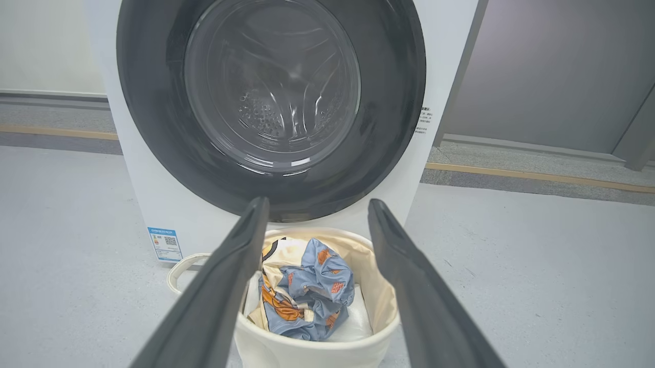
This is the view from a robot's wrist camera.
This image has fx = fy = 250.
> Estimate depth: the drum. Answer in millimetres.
The camera is 469 mm from the drum.
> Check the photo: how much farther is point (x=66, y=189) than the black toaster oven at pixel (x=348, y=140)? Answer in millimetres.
This image doesn't seem to have a black toaster oven in it.
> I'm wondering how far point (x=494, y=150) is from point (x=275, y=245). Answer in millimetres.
~1453 mm
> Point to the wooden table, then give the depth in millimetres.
No wooden table in view, so I can't say.
